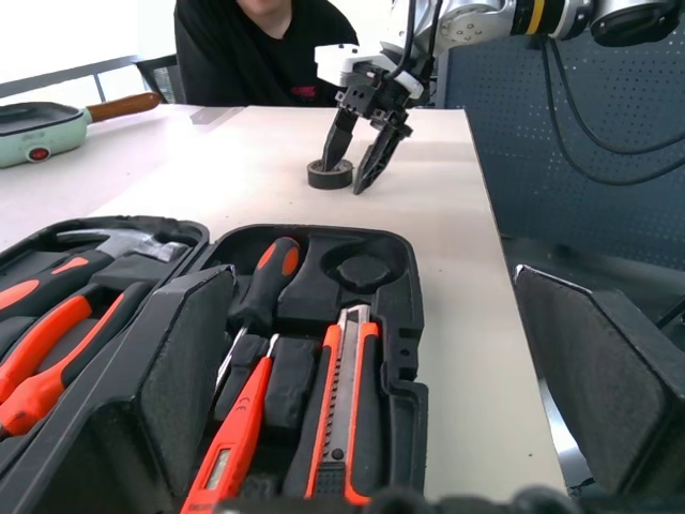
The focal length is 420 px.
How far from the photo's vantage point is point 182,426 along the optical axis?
2.77 inches

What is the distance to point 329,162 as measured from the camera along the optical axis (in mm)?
448

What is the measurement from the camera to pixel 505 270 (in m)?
0.308

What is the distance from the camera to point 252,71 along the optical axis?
0.841 metres

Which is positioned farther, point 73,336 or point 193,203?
point 193,203

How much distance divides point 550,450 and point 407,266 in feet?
0.425

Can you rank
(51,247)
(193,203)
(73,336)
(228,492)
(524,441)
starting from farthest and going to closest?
(193,203), (51,247), (73,336), (524,441), (228,492)

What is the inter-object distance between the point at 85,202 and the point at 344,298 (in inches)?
13.52

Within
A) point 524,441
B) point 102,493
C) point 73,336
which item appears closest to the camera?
point 102,493

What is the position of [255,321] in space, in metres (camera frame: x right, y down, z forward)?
(-0.048, 0.036, 0.237)

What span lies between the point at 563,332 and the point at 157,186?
0.477m

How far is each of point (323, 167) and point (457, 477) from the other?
346 mm

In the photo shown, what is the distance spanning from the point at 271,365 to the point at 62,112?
25.83 inches

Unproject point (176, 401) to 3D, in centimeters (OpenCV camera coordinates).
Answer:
(-2.7, 2.3, 6.8)

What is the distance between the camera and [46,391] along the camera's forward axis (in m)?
0.190

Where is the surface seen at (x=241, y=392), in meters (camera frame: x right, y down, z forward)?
(-0.046, 0.063, 0.195)

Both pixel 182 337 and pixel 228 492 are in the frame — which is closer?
pixel 182 337

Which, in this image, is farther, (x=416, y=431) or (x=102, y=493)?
(x=416, y=431)

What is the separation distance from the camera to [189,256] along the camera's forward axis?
287mm

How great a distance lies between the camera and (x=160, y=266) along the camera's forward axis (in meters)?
0.283

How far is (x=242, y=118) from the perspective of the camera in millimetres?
774

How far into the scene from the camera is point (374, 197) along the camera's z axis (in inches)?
16.80

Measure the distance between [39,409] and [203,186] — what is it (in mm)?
324
